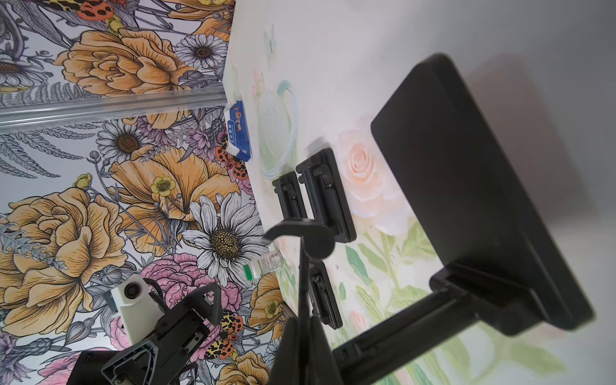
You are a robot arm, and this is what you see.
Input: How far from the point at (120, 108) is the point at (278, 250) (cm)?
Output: 57.6 cm
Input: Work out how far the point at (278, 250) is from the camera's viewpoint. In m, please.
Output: 0.621 m
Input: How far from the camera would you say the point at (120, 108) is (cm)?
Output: 59.8 cm
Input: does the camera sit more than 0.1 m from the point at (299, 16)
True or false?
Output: true
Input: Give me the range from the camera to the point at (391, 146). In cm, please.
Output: 14.1 cm
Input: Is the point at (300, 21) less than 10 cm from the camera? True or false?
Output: false
